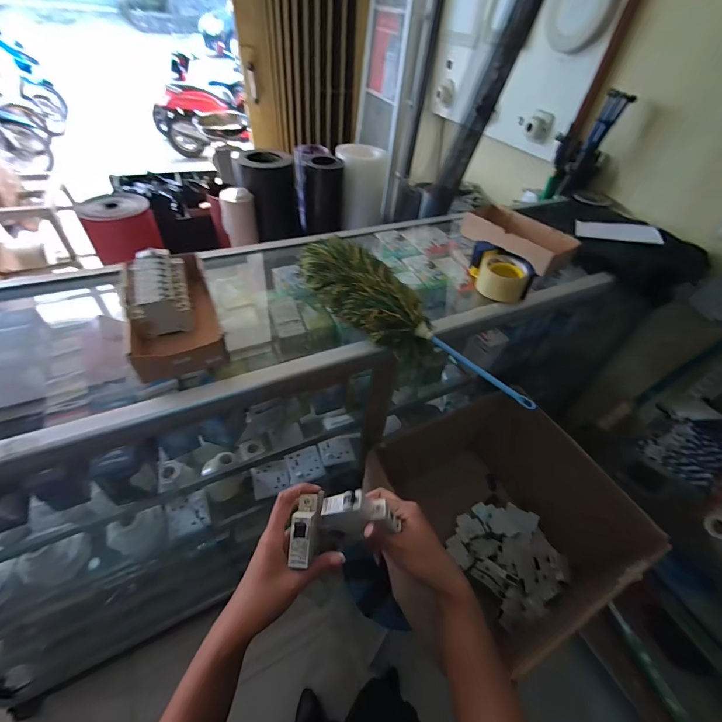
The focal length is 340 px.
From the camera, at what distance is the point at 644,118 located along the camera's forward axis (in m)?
1.056

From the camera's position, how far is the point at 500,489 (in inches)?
41.78

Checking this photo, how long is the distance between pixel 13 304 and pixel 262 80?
2.176m

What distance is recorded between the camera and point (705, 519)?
0.852 m

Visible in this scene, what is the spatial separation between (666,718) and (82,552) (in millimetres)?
1631

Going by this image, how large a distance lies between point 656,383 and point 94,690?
2080 mm

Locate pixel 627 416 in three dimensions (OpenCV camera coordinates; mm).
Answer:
(925, 192, 1181)

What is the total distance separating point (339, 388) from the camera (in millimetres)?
708

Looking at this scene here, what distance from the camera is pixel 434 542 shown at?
0.345 meters

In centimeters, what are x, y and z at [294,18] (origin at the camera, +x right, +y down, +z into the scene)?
(-39.7, -203.0, 201.7)

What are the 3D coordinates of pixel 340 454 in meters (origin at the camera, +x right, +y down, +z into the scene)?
(-0.055, 0.256, 0.928)

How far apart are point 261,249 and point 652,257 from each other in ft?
3.198

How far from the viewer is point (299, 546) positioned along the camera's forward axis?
31.2cm

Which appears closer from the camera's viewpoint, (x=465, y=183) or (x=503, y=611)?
(x=503, y=611)

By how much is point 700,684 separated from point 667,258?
134.9cm

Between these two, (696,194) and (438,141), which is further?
(438,141)

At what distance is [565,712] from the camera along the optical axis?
1147 mm

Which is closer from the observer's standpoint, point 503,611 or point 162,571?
point 503,611

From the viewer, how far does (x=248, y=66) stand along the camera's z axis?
193.5 centimetres

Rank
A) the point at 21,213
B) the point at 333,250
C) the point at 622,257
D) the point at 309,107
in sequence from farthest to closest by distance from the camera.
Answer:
the point at 309,107
the point at 21,213
the point at 622,257
the point at 333,250

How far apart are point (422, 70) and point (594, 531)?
2.028m

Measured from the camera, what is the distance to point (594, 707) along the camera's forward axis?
1.101 metres

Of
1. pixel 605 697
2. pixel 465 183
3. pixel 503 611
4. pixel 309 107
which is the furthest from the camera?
pixel 309 107
